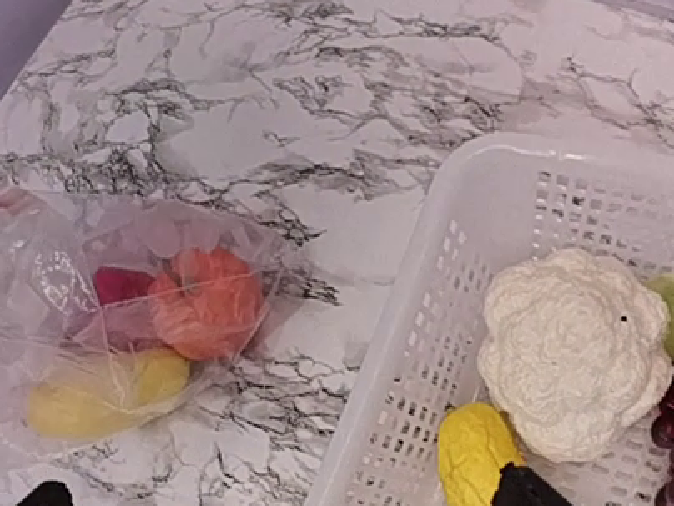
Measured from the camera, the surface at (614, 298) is 27 centimetres away.
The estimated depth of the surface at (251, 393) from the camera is 39 centimetres.
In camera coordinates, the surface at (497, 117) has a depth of 42 centimetres.
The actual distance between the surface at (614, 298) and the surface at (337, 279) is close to 20 centimetres.
